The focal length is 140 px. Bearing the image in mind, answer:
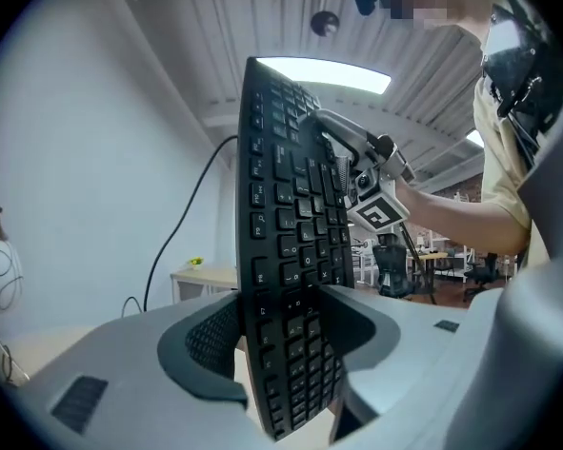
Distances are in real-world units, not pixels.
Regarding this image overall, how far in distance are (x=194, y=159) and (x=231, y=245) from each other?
5.480ft

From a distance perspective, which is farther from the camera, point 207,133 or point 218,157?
point 218,157

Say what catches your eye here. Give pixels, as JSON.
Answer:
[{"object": "keyboard", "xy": [289, 260]}]

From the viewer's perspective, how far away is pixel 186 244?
1652mm

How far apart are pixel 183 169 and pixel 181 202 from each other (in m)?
0.396

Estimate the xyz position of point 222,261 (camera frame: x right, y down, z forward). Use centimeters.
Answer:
(-112.6, 70.1, 261.5)

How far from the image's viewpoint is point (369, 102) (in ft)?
4.782

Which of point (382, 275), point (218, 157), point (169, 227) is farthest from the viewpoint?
point (218, 157)

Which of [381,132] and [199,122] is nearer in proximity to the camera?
[199,122]

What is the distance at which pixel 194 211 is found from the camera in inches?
71.77

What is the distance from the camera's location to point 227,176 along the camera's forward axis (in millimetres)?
2838

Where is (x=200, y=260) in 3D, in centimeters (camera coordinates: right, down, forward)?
(-105.2, 46.9, 171.9)

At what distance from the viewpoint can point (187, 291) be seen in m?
1.600

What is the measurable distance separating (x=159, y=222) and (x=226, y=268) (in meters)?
1.122

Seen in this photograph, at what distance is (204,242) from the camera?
6.986 feet

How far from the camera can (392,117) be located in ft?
5.298

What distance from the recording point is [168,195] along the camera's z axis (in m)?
1.272

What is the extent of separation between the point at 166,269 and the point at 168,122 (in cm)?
155.7
